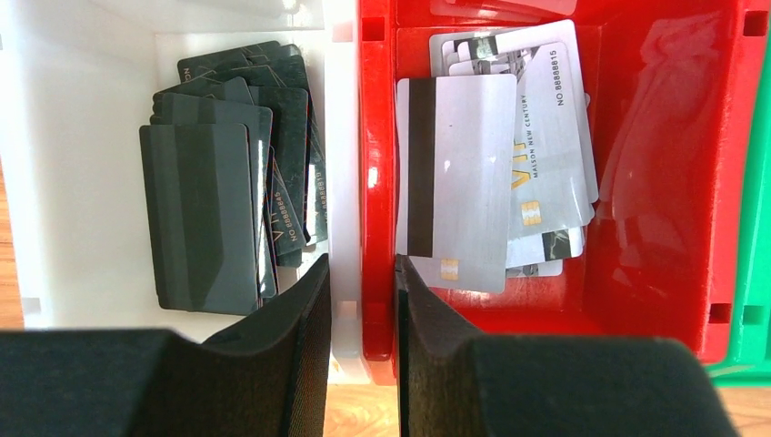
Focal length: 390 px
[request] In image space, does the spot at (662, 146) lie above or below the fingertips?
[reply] above
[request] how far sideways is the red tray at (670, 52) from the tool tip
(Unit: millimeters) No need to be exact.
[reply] 113 to the right
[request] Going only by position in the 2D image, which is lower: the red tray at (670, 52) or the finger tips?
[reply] the finger tips
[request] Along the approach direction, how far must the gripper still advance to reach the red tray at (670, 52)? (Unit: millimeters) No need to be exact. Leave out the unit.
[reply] 59
